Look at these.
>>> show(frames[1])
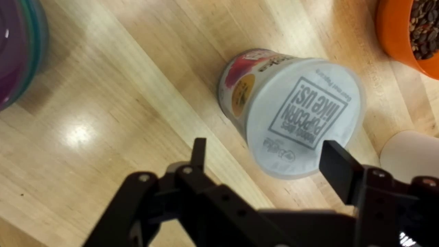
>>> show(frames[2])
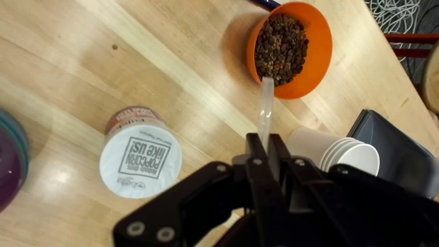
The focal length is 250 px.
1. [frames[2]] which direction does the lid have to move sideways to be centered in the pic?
Right
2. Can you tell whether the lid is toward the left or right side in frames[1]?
Right
